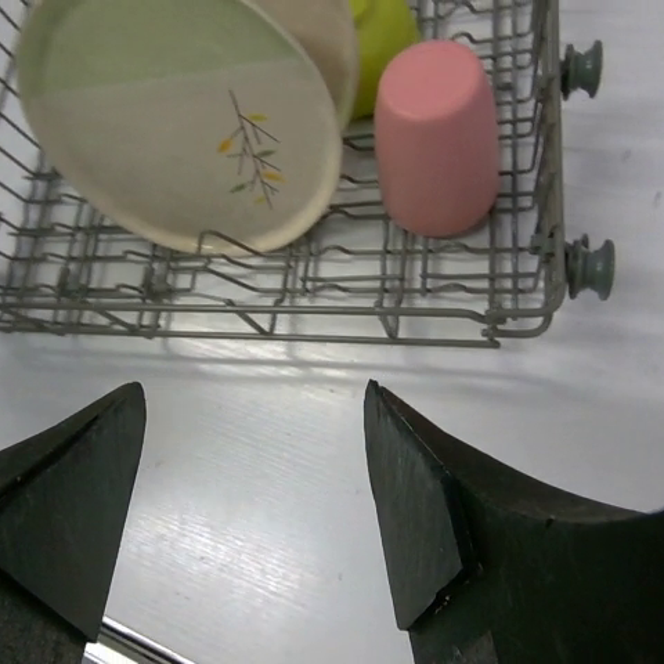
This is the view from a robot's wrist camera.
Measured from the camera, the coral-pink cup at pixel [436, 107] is 27.4 centimetres away.
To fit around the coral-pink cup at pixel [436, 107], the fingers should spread 6.6 centimetres.
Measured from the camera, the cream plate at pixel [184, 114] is 33.3 centimetres away.
